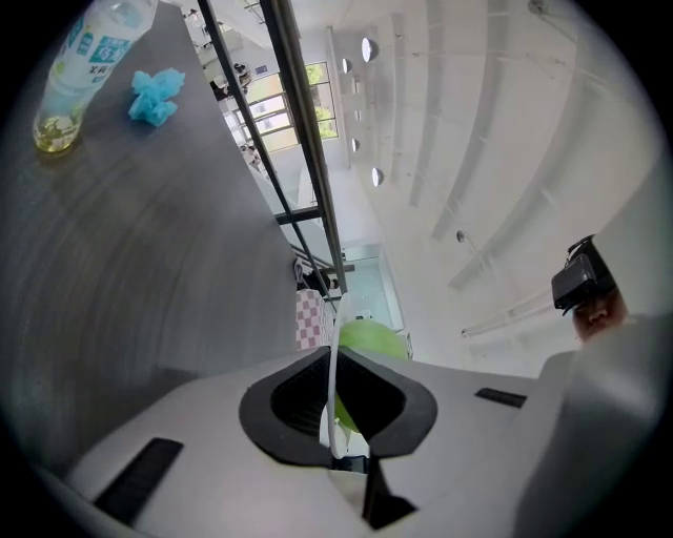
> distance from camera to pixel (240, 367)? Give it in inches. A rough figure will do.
About 12 in.
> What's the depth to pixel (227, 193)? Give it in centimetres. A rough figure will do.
About 36 cm.
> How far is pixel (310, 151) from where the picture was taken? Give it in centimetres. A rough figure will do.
About 51 cm.
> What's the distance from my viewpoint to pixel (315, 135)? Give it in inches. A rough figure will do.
About 18 in.
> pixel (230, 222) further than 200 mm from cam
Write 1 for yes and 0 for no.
1
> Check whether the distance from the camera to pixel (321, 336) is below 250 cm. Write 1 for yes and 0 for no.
1
